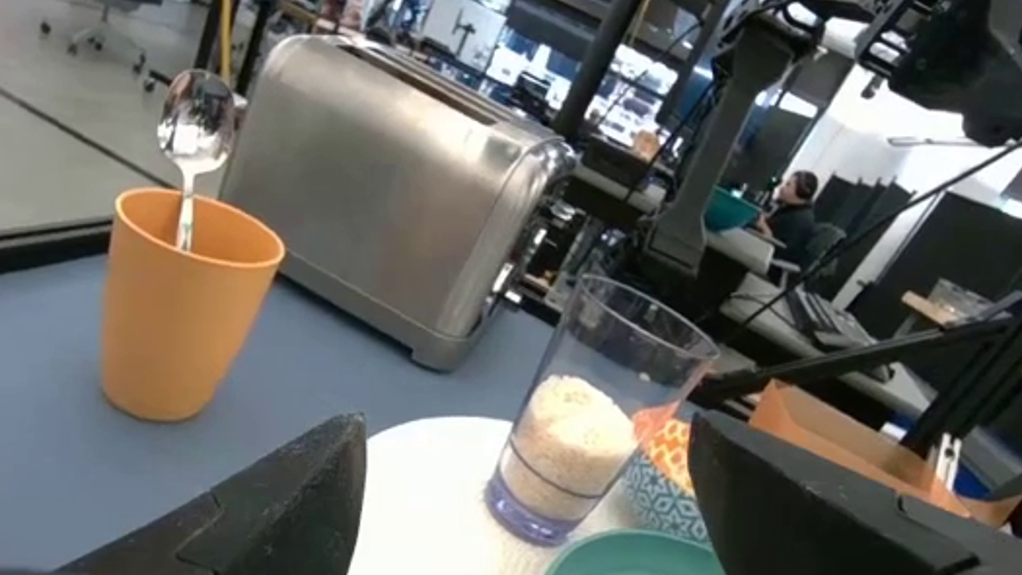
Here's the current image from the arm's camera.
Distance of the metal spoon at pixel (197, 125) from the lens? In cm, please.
approximately 32.9 cm
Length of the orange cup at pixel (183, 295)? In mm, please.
approximately 123 mm
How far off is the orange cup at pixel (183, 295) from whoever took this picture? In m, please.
approximately 0.298 m
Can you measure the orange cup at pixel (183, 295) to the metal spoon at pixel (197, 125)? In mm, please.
approximately 97 mm
